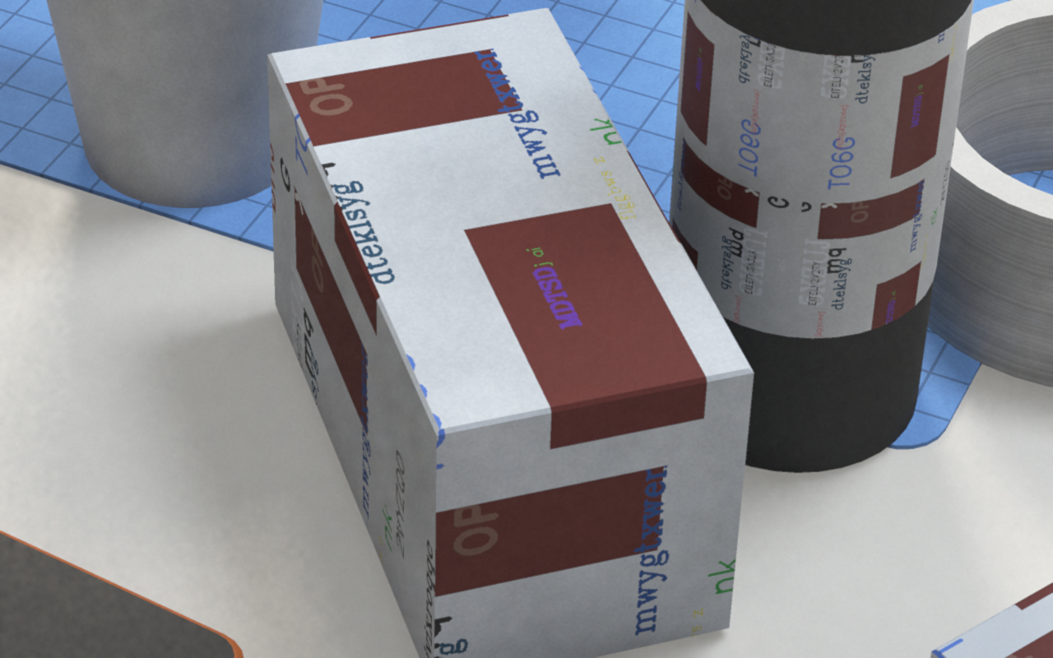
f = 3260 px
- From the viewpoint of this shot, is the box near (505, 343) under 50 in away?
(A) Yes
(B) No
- A
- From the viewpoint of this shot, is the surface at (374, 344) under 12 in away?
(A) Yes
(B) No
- B
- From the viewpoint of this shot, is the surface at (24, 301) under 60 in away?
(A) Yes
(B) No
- A
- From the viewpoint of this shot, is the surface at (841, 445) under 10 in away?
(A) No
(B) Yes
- A
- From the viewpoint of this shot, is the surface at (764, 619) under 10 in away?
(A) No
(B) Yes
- A
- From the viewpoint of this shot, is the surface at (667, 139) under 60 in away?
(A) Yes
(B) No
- A
